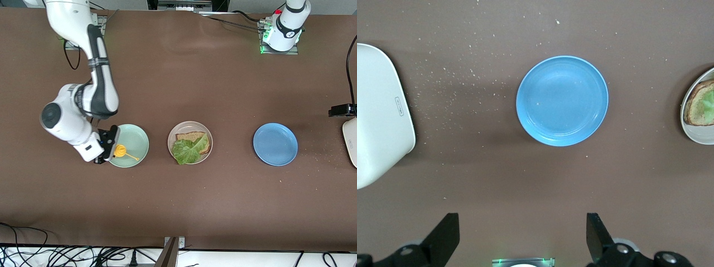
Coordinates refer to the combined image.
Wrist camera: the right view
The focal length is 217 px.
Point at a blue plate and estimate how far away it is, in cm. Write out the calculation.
Location: (563, 100)
Endpoints: (516, 101), (608, 101)
Size in pixels = 608 − 516 = 92 px
Physical size ≈ 20.1 cm
Distance = focal length × physical size ÷ size in pixels = 217 × 20.1 ÷ 92 = 47.4 cm
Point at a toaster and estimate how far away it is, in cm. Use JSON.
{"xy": [377, 117], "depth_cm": 35.4}
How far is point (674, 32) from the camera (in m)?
0.45
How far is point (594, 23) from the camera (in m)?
0.43
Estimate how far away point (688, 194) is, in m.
0.62
